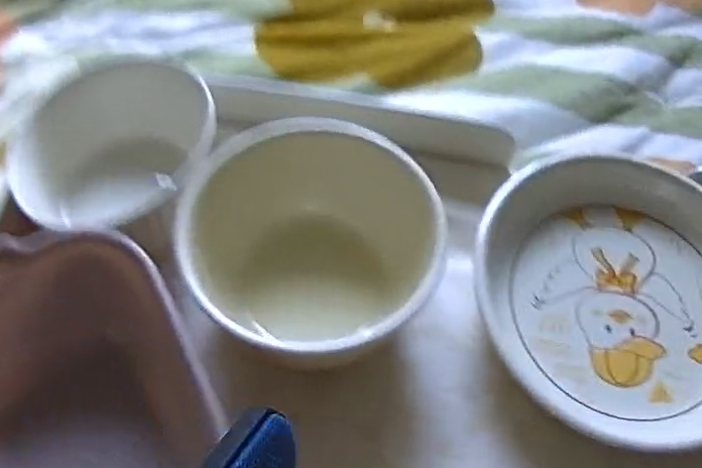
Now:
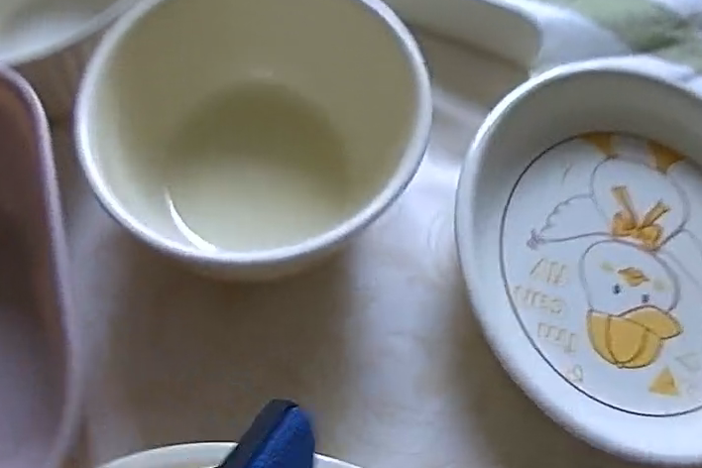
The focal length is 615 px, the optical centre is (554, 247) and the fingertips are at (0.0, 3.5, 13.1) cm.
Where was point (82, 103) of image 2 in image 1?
[180, 250]
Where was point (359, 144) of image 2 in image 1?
[391, 251]
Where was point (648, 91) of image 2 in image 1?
[606, 168]
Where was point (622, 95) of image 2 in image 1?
[585, 176]
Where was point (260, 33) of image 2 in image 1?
[300, 178]
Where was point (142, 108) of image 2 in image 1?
[218, 246]
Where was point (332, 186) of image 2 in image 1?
[376, 286]
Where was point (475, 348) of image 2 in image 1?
[508, 391]
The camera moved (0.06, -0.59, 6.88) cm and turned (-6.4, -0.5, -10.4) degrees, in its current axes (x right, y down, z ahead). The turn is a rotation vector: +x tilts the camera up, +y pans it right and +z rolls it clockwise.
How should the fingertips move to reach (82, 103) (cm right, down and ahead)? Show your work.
In image 1: (180, 250)
Lens distortion: too large to triangulate
Estimated depth ~ 14.3 cm
Right of the camera ~ -14.4 cm
Down from the camera ~ -4.4 cm
Offset = (right, down, depth) - fingertips = (-14.4, -4.4, 14.3) - (0.0, 3.5, 13.1) = (-14.4, -7.9, 1.2) cm
Is that point where the fingertips would close? no
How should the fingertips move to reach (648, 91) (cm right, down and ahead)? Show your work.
In image 1: (606, 168)
Lens distortion: too large to triangulate
Estimated depth ~ 27.2 cm
Right of the camera ~ 4.3 cm
Down from the camera ~ -7.1 cm
Offset = (right, down, depth) - fingertips = (4.3, -7.1, 27.2) - (0.0, 3.5, 13.1) = (4.3, -10.6, 14.1) cm
Is that point where the fingertips would close? no
